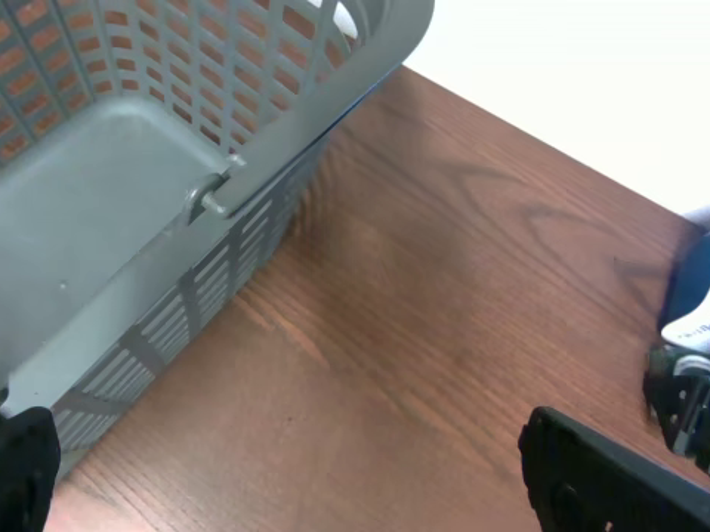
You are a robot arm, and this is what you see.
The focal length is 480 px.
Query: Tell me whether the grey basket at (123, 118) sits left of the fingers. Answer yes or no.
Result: Yes.
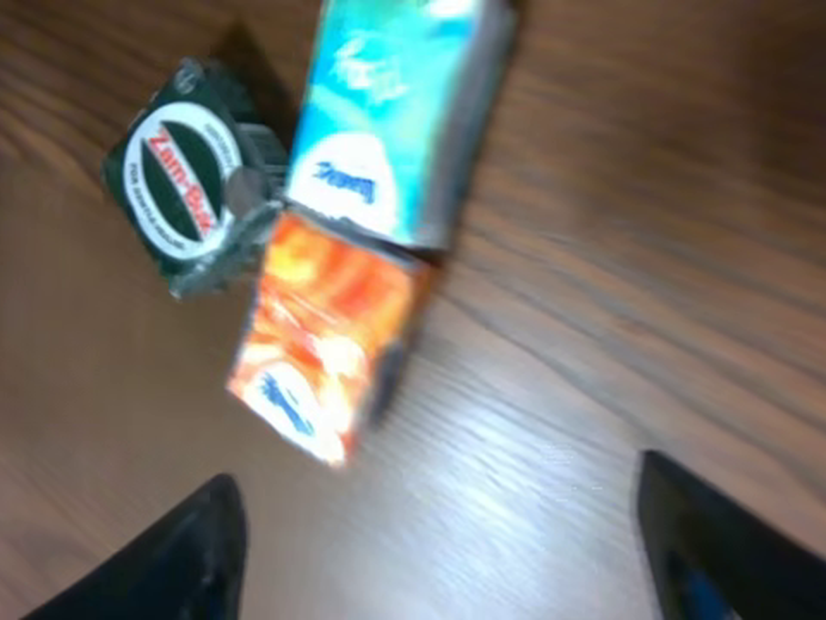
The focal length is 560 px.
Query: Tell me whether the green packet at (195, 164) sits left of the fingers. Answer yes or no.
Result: Yes.
